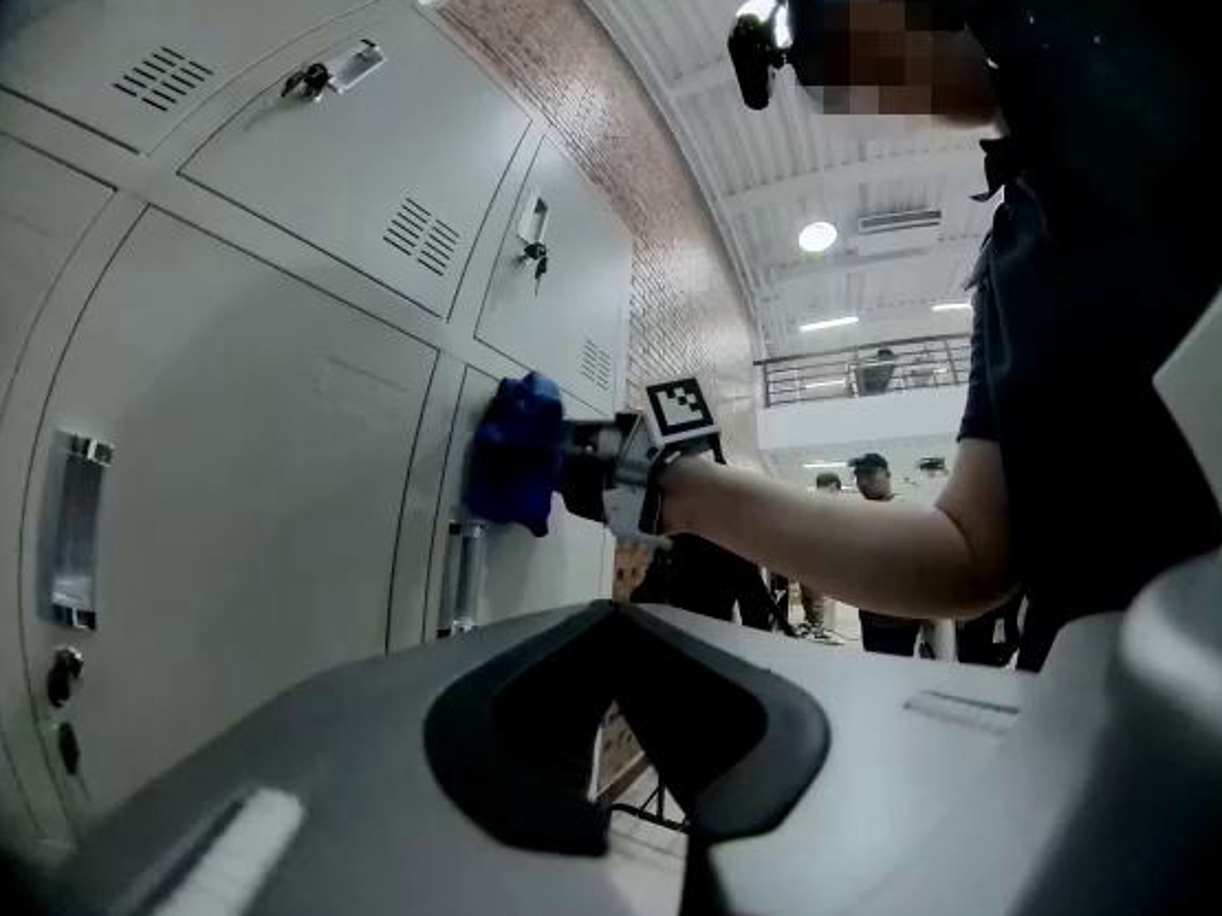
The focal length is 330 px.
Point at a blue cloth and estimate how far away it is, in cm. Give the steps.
Position in the image: (516, 463)
Edge pixels: (503, 522), (533, 373)
Size in the image = √((533 − 503)² + (522 − 373)²) = 152 px
True size ≈ 14.9 cm
Depth = focal length × true size ÷ size in the image = 330 × 14.9 ÷ 152 = 32.3 cm
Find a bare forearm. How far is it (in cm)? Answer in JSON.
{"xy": [747, 505], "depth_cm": 29.1}
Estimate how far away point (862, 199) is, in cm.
304.3
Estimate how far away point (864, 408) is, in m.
4.055
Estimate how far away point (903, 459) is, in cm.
392.0
